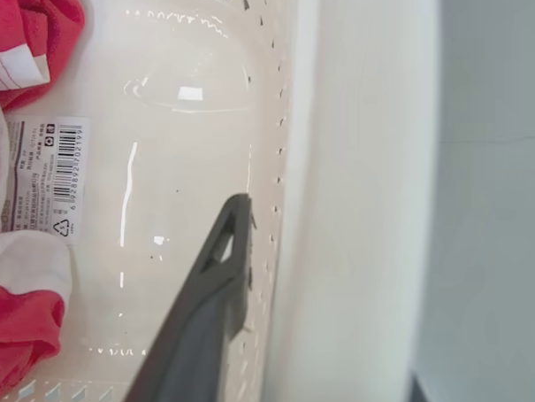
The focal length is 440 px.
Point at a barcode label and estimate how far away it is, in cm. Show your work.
Location: (47, 174)
Edge pixels: (48, 232), (50, 118)
Apparent size = √((50 - 48)² + (232 - 118)²) = 114 px
Real size ≈ 4.8 cm
Distance = focal length · real size / apparent size = 440 · 4.8 / 114 = 18.5 cm
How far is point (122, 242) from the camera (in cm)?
18.7
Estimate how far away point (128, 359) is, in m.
0.18
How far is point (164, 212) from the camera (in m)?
0.19
